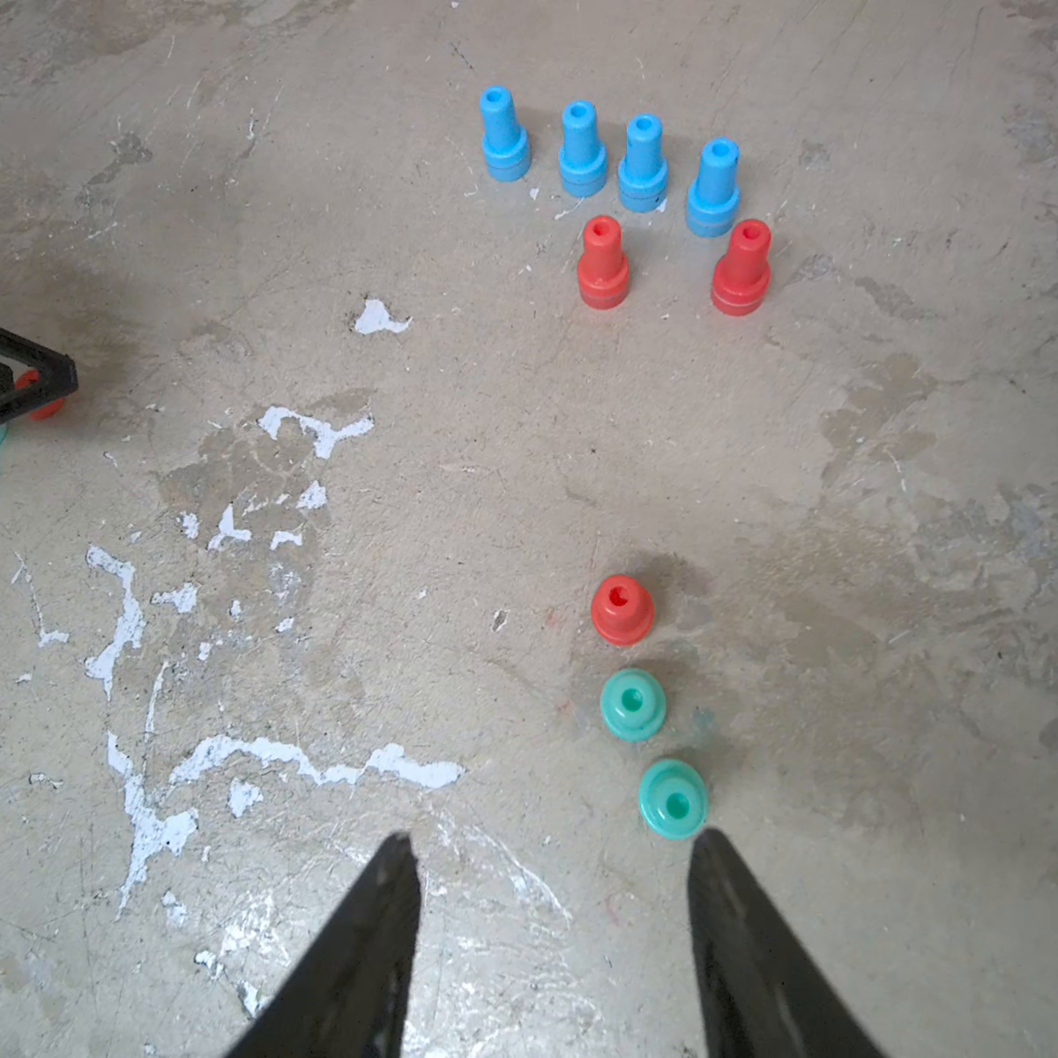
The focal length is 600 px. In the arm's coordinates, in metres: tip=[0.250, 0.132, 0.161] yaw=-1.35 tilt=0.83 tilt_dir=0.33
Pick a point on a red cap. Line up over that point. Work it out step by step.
Red cap: pixel (625, 614)
Going straight down, the gripper lands at: (595, 808)
Error right in the picture ≈ 0.014 m
Error up in the picture ≈ 0.063 m
Picture right, in the arm's axes = (cos(yaw), sin(yaw)) = (cos(-1.35), sin(-1.35)) = (0.219, -0.976)
Picture up, in the arm's axes = (-sin(yaw), cos(yaw)) = (0.976, 0.219)
Move = error right · picture right + error up · picture up = 0.014 · (0.219, -0.976) + 0.063 · (0.976, 0.219) = (0.065, 0.000) m
Goal = tip + move = (0.250, 0.132) + (0.065, 0.000) = (0.315, 0.132) m
Distance to move = √(0.065² + 0.000²) = 0.065 m
Lined up before moving (within 0.02 m)? 0.065 ≥ 0.02, so no
